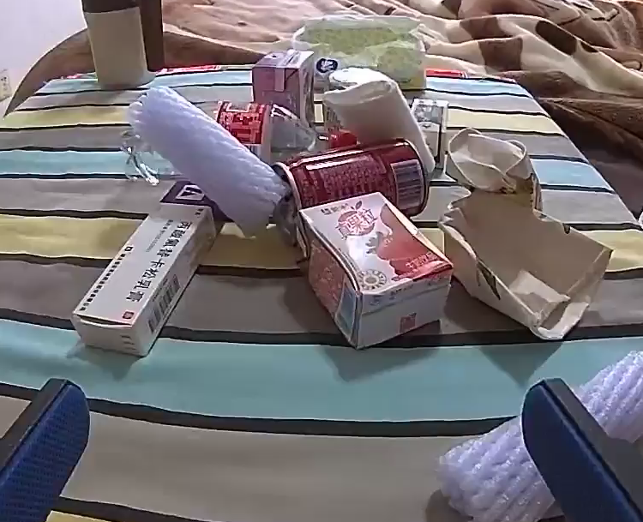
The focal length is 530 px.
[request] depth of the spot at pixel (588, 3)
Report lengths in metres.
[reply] Its depth is about 0.988 metres.
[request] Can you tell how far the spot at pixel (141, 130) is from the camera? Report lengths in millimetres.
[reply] Estimated at 301 millimetres.
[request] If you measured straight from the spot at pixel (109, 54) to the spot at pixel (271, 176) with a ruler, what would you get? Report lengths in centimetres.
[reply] Approximately 35.8 centimetres.
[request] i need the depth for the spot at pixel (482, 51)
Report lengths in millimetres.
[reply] I'd say 796 millimetres.
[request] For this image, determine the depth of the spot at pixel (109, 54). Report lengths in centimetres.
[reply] 51.6 centimetres, roughly.
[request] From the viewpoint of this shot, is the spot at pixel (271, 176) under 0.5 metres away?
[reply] yes
